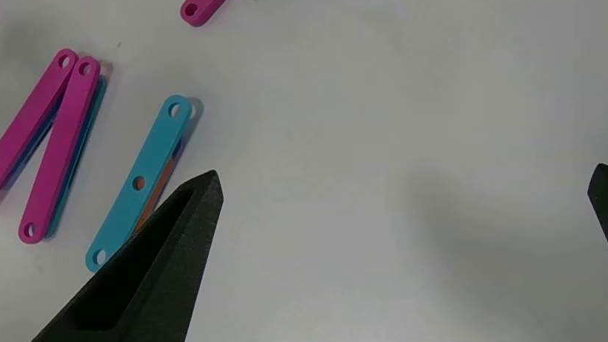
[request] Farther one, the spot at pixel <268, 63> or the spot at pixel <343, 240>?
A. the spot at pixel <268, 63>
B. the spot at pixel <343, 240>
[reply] A
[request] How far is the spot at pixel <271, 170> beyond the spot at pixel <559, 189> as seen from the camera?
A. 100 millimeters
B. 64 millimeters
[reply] B
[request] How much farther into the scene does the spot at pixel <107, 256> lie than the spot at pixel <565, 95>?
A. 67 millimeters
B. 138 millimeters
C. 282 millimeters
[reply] A
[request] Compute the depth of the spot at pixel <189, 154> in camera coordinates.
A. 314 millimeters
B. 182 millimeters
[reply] A
